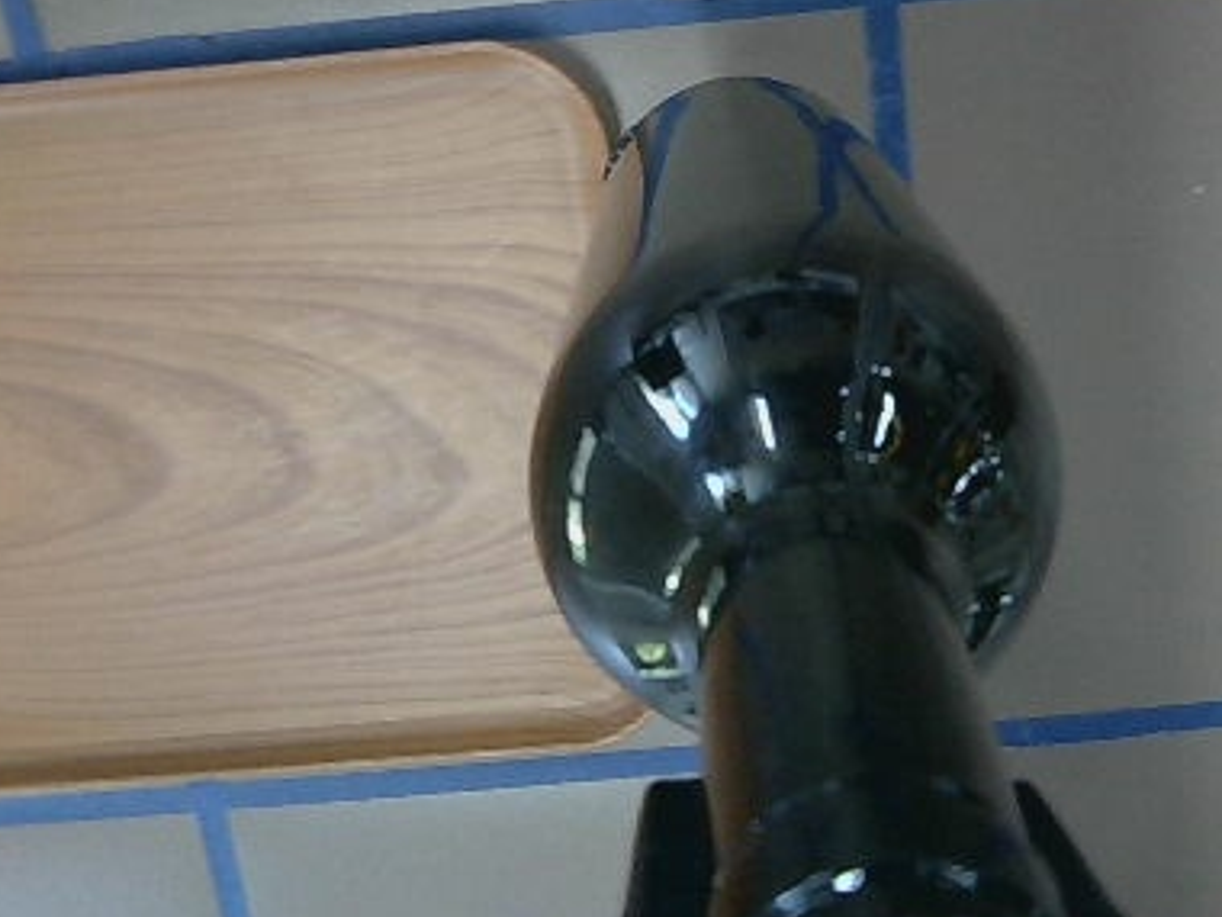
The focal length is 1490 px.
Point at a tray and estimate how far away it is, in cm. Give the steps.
Location: (117, 397)
Endpoints: (124, 79), (176, 775)
Span in the image = sqrt((176 - 124)^2 + (775 - 79)^2) = 698 px
Actual span ≈ 22.9 cm
Depth = focal length * actual span / span in the image = 1490 * 22.9 / 698 = 48.9 cm
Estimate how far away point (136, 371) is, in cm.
45.7
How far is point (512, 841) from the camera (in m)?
0.51
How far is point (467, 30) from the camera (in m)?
0.43
